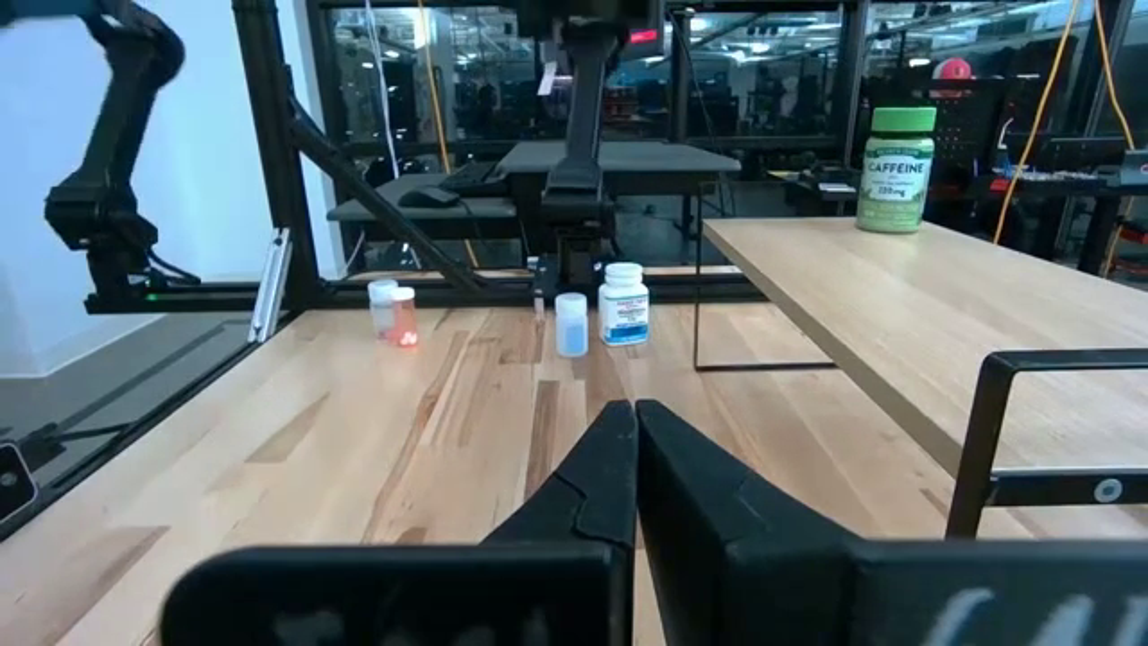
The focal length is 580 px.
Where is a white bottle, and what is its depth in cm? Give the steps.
Pixel: (623, 295)
Edge pixels: (624, 262), (624, 343)
Span in the image = 343 - 262 = 81 px
Real span ≈ 8.6 cm
Distance = focal length · real span / span in the image = 580 · 8.6 / 81 = 61.6 cm
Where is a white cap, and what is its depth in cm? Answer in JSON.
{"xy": [567, 302], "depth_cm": 58.7}
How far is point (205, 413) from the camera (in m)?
0.492
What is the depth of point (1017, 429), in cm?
17.9
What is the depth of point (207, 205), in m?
3.349
